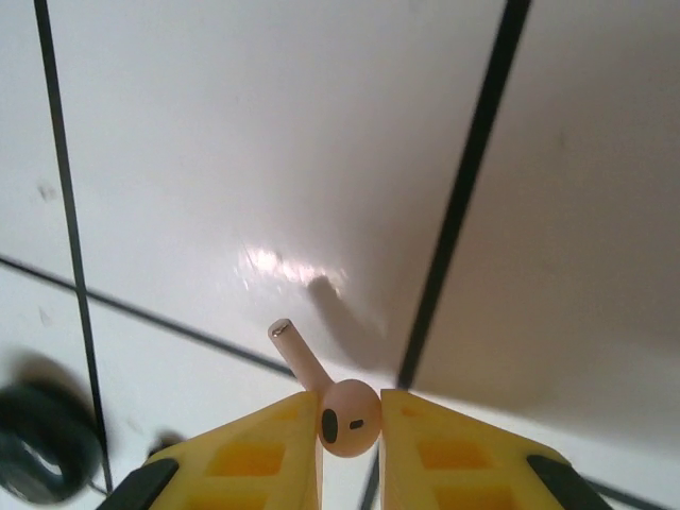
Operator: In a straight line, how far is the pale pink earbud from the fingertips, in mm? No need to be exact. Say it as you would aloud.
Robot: five millimetres
